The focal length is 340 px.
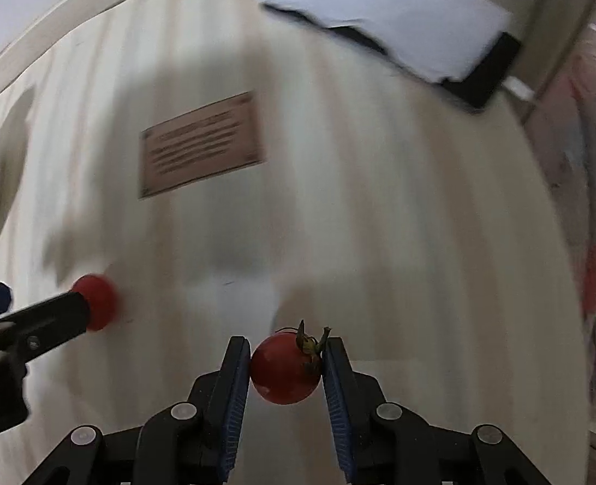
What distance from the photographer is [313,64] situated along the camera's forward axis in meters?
0.173

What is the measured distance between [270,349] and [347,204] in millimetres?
72

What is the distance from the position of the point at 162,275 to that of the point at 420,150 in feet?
0.457

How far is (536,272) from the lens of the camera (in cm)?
12.3

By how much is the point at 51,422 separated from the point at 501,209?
286 millimetres

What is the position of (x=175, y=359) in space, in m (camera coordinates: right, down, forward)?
(-0.058, 0.055, 0.147)

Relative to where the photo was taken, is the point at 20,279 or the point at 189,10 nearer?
the point at 20,279

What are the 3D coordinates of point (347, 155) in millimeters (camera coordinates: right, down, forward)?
(23, -41, 155)

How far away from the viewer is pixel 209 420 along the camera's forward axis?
0.073m

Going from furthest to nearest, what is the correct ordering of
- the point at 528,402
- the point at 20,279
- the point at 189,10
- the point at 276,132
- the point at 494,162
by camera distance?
the point at 189,10
the point at 20,279
the point at 276,132
the point at 494,162
the point at 528,402

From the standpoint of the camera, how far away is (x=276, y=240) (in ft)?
0.496

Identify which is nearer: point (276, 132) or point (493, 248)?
point (493, 248)

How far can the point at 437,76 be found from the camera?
0.146m

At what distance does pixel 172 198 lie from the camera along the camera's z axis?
16.9 cm

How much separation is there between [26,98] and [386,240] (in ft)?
1.250

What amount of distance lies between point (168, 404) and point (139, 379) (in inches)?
0.82

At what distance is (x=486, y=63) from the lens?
140 mm

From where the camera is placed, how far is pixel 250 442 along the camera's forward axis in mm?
131

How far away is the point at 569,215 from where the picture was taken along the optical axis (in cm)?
12.5

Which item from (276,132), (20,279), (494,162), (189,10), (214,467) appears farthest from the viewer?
(189,10)

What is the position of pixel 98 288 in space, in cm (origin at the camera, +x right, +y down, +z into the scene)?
(-9.8, 2.2, 14.5)

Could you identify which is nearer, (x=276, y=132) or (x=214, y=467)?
(x=214, y=467)

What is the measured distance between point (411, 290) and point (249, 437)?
0.095 meters
